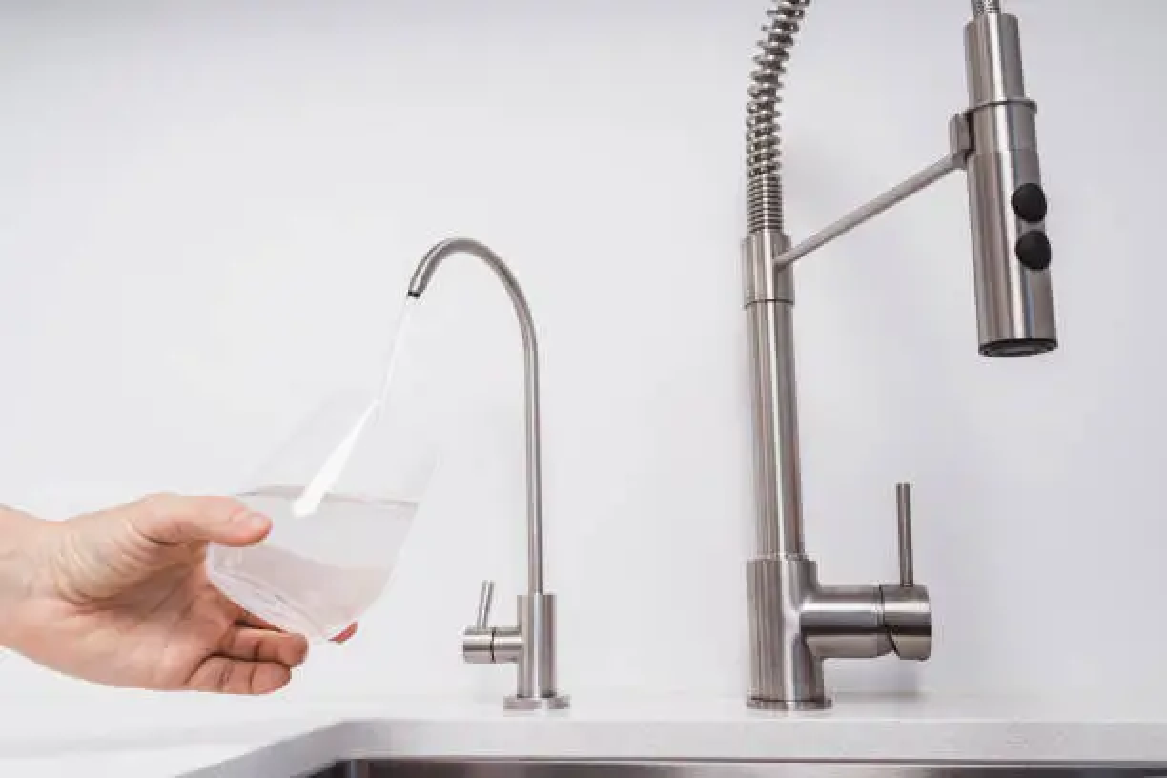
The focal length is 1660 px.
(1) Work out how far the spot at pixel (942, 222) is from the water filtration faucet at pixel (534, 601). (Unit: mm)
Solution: 384
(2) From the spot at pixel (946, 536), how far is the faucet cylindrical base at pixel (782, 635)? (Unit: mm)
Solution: 173
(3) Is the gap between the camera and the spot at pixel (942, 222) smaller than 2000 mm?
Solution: yep
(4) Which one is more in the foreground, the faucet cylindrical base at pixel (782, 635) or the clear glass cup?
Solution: clear glass cup
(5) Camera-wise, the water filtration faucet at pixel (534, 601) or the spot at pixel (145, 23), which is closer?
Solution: water filtration faucet at pixel (534, 601)
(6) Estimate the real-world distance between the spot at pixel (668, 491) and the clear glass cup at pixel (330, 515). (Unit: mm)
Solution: 380
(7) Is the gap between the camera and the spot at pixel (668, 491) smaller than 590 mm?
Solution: nope
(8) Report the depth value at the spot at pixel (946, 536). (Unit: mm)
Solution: 1088
